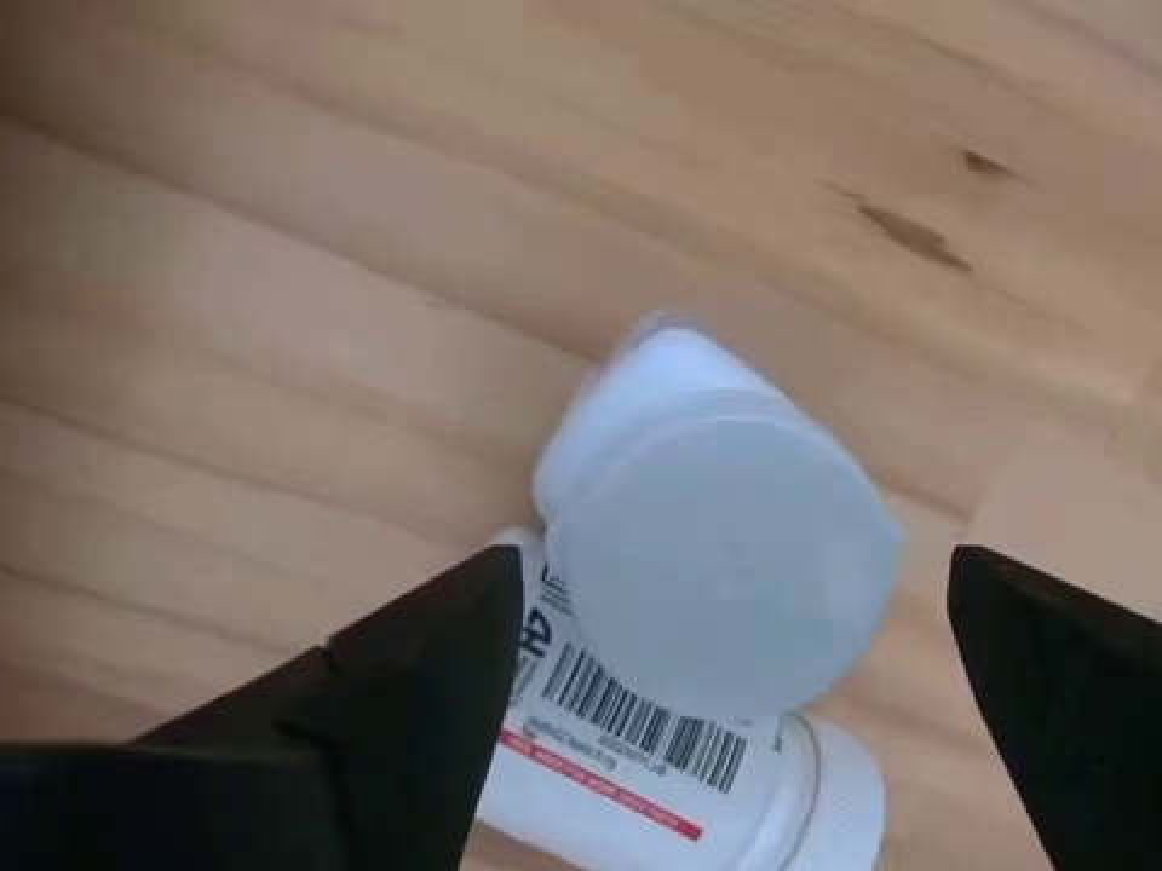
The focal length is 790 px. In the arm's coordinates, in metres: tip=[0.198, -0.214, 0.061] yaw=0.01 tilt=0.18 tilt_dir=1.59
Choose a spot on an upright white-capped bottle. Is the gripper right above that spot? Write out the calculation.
Upright white-capped bottle: pixel (715, 538)
Where the gripper would land: (747, 576)
Offset right in the image ~ -0.005 m
Offset up in the image ~ 0.009 m
Image right, in the arm's axes = (cos(yaw), sin(yaw)) = (cos(0.01), sin(0.01)) = (1.000, 0.010)
Image up, in the arm's axes = (-sin(yaw), cos(yaw)) = (-0.010, 1.000)
Move = offset right * image right + offset up * image up = -0.005 * (1.000, 0.010) + 0.009 * (-0.010, 1.000) = (-0.005, 0.009) m
New position = tip + move = (0.198, -0.214) + (-0.005, 0.009) = (0.193, -0.205) m
Distance to move = sqrt((-0.005)**2 + 0.009**2) = 0.010 m
Lined up (within 0.02 m)? 0.010 < 0.02, so yes
